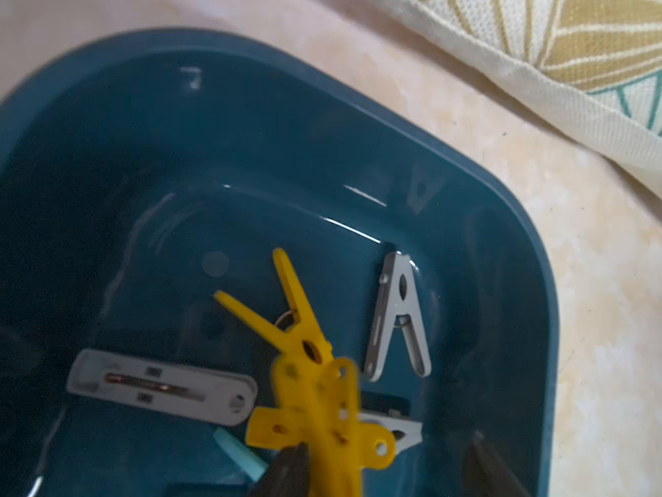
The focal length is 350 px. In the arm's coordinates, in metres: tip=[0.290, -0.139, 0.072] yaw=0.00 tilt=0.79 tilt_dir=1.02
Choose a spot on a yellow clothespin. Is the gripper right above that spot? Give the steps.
Yellow clothespin: at (362, 448)
Spot straight below the gripper: (348, 440)
Gap right in the picture ≈ 0.007 m
Gap up in the picture ≈ -0.003 m
Picture right, in the arm's axes = (cos(yaw), sin(yaw)) = (cos(0.00), sin(0.00)) = (1.000, 0.000)
Picture up, in the arm's axes = (-sin(yaw), cos(yaw)) = (0.000, 1.000)
Move = gap right × picture right + gap up × picture up = 0.007 × (1.000, 0.000) + (-0.003) × (0.000, 1.000) = (0.007, -0.003) m
Goal = tip + move = (0.290, -0.139) + (0.007, -0.003) = (0.297, -0.142) m
Distance to move = √(0.007² + (-0.003)²) = 0.008 m
Lined up (within 0.02 m)? 0.008 < 0.02, so yes
